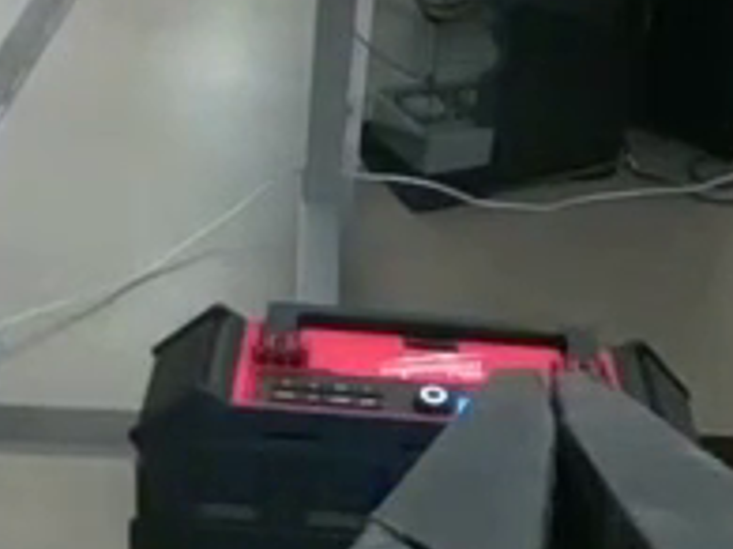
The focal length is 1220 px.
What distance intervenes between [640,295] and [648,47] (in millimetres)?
634

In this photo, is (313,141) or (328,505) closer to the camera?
(328,505)

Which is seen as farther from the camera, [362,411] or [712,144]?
[712,144]

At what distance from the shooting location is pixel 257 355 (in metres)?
1.17

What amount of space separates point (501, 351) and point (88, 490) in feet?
2.03

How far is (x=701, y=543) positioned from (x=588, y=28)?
7.220 ft

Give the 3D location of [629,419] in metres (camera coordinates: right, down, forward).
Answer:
(0.020, 0.011, 0.093)

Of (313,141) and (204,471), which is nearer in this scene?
(204,471)

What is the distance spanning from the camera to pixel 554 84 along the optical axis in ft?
7.24

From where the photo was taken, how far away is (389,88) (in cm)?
226.1

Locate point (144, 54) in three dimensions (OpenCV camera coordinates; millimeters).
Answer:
(-479, -481, 2667)

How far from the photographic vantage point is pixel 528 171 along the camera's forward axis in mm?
2279

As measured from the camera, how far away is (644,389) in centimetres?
117.3

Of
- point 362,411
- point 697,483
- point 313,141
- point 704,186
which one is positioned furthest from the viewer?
point 704,186

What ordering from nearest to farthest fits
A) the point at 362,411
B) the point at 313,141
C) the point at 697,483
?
the point at 697,483 < the point at 362,411 < the point at 313,141

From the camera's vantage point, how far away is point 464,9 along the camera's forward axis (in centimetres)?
207.7

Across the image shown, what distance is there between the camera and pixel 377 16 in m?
2.20

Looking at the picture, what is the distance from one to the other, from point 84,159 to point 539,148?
32.95 inches

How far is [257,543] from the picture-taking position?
1.18 m

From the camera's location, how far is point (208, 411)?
1.11 metres

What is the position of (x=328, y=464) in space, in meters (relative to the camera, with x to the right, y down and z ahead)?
(-0.033, 0.173, 1.135)

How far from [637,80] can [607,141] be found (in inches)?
7.36

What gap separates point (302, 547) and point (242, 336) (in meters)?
0.21
